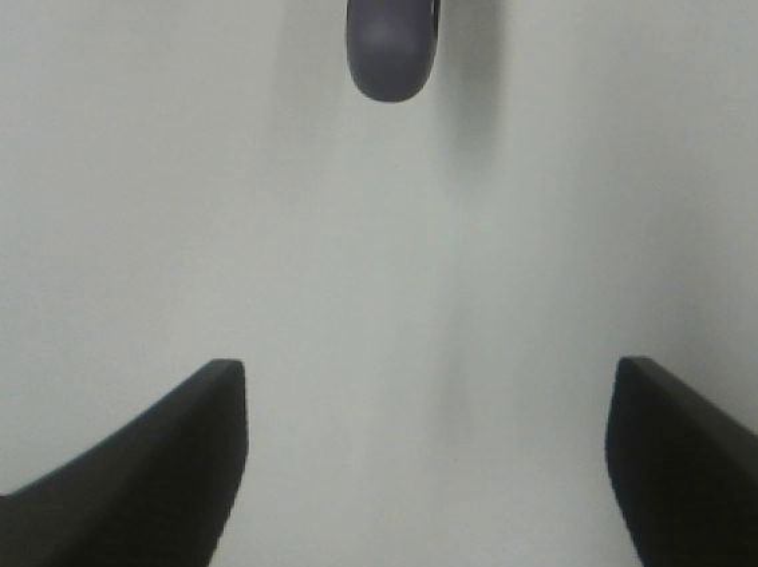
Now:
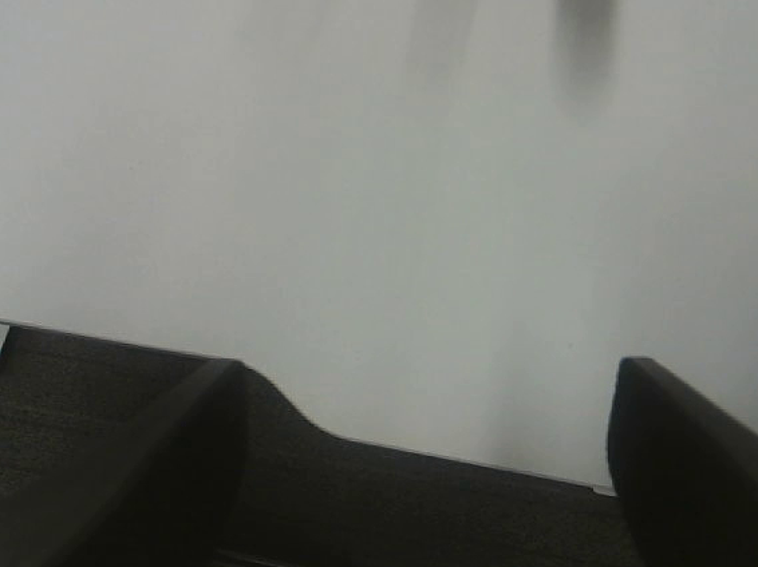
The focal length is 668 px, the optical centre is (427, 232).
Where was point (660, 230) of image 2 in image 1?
[544, 336]
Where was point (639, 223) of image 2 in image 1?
[522, 329]
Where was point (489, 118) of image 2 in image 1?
[362, 207]
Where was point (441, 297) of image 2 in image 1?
[309, 425]
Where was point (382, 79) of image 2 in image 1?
[237, 159]
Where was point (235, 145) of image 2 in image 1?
[59, 245]
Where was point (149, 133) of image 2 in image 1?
out of view
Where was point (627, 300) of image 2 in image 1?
[508, 417]
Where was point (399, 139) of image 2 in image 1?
[259, 235]
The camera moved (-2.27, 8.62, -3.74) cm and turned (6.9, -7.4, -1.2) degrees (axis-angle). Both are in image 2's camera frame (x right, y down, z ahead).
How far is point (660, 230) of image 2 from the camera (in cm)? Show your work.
Same point in image 1: (544, 336)
Lens distortion: small
Corrected for the turn = (544, 336) rotated by (-6.9, 7.4, 1.2) degrees = (637, 429)
Disparity in y = 429 - 230 = 199 px
Pixels from centre = 429 - 232 = 197 px
Depth = (focal length · move down - pixels from centre · move ahead) / disparity = (668 · 8.62 - 197 · (-3.74)) / 199 = (5758.16 - (-736.78)) / 199 = 6494.94 / 199 = 32.6 cm
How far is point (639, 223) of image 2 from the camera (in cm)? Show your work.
Same point in image 1: (522, 329)
Lens distortion: small
Corrected for the turn = (522, 329) rotated by (-6.9, 7.4, 1.2) degrees = (613, 420)
Disparity in y = 420 - 223 = 197 px
Pixels from centre = 420 - 232 = 188 px
Depth = (focal length · move down - pixels from centre · move ahead) / disparity = (668 · 8.62 - 188 · (-3.74)) / 197 = (5758.16 - (-703.12)) / 197 = 6461.28 / 197 = 32.8 cm
